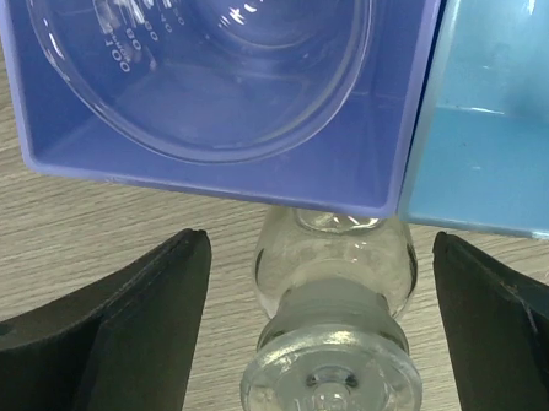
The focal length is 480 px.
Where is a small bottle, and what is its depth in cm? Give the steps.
Pixel: (332, 387)
Endpoints: (264, 327), (407, 342)
Span in the image = sqrt((407 - 264)**2 + (342 - 327)**2) = 144 px
Physical span ~ 3.0 cm
Distance = focal length * physical span / span in the image = 480 * 3.0 / 144 = 10.0 cm
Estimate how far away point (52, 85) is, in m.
0.09
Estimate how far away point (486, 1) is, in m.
0.14
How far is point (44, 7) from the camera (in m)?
0.08
